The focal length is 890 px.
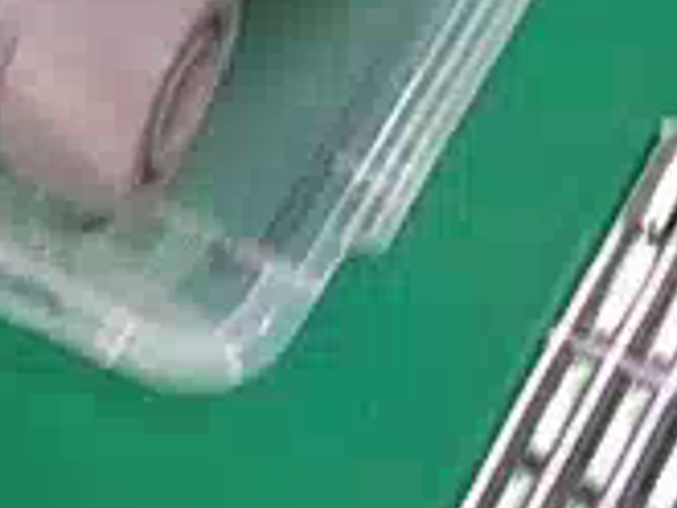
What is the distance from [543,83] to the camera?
0.534 m

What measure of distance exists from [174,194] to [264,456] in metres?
0.184

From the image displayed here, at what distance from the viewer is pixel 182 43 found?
28.7 cm

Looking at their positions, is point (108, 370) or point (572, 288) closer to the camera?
point (108, 370)

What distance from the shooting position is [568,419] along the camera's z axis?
556 millimetres

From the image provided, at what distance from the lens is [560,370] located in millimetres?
576

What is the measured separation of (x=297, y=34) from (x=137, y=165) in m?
0.104

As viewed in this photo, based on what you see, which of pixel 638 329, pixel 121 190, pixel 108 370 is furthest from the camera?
pixel 638 329

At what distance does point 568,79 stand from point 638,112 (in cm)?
7.3

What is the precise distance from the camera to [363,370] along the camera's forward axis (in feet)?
1.685

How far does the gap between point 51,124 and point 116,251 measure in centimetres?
8.1

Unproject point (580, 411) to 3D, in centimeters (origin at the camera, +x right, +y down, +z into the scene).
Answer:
(14.6, 9.5, 55.3)

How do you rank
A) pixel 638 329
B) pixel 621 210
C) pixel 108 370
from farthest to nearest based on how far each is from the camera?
pixel 621 210 → pixel 638 329 → pixel 108 370

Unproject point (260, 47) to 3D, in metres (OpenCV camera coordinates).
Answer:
(-0.034, -0.090, 0.376)

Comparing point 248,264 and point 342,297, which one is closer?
point 248,264

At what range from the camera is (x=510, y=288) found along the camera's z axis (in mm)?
566

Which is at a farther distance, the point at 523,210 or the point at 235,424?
the point at 523,210

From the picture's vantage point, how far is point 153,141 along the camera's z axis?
0.303m

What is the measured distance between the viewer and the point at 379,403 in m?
0.527

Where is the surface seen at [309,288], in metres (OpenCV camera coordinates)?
(-0.010, 0.011, 0.299)

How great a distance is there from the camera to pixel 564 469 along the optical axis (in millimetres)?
543

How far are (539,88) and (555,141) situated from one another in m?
0.038

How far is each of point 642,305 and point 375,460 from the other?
189 mm
